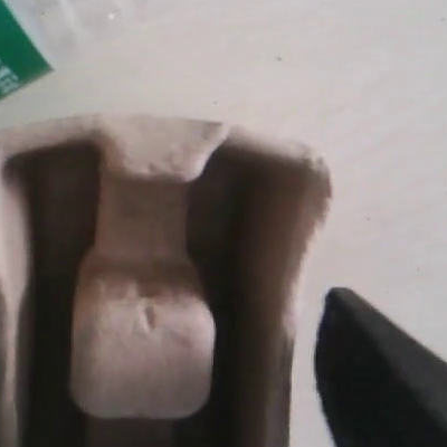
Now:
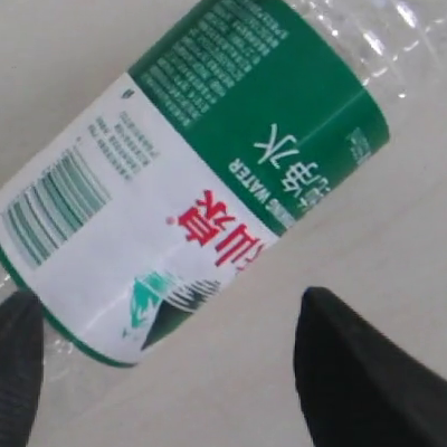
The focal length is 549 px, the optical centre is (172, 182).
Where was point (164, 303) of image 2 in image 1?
out of view
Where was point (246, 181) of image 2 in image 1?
out of view
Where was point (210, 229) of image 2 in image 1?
out of view
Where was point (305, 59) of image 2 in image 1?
out of view
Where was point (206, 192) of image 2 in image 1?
out of view
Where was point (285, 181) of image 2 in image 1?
out of view
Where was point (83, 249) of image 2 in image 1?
out of view
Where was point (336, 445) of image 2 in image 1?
on the gripper
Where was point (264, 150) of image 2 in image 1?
out of view
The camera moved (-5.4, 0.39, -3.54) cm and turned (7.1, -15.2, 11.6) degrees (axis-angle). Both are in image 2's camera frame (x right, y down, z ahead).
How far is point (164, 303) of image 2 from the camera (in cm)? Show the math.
Match in image 1: out of view, so can't triangulate
Depth by eye ≈ 13.6 cm
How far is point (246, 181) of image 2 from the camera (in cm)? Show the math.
Match in image 1: out of view, so can't triangulate
Depth by eye ≈ 12.7 cm
